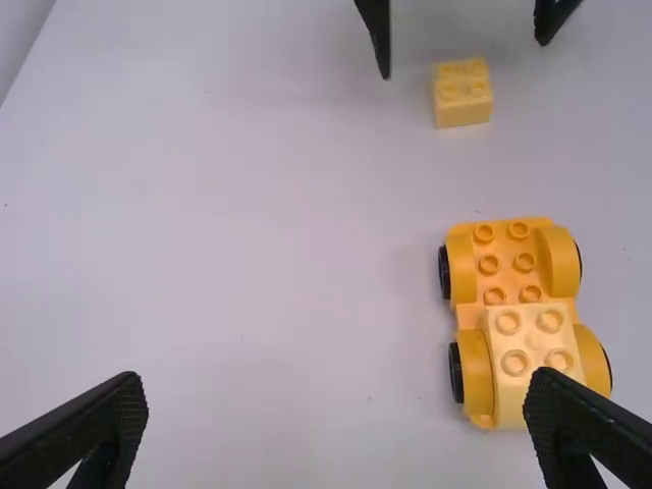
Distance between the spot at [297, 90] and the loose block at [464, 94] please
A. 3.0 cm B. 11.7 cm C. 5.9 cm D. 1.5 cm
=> B
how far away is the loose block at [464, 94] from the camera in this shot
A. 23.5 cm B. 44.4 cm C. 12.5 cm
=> A
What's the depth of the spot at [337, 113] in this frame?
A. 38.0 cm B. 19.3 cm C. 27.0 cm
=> C
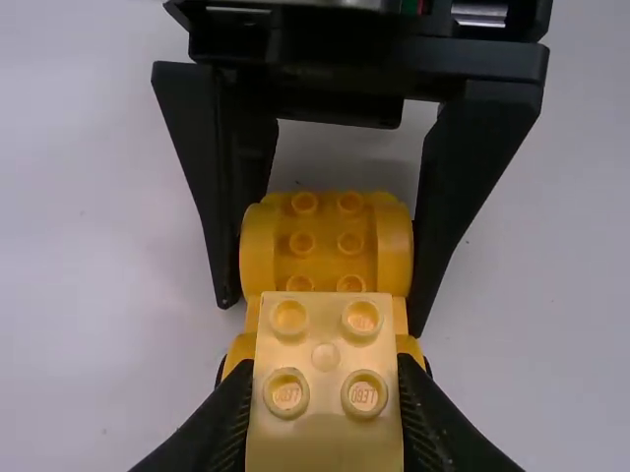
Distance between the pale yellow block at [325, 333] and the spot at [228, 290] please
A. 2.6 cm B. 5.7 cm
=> B
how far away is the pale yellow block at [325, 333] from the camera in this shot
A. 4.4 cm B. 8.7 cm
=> B
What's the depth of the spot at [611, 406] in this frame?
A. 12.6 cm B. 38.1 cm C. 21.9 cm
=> A
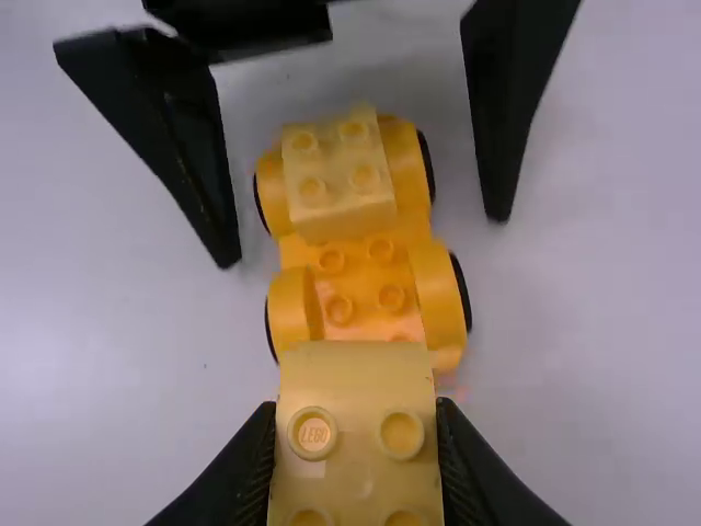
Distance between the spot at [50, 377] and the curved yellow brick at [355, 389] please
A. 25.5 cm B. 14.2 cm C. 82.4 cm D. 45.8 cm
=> B
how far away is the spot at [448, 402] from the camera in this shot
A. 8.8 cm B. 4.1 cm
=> A
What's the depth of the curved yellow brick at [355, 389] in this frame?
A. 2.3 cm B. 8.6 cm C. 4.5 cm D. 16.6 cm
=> B
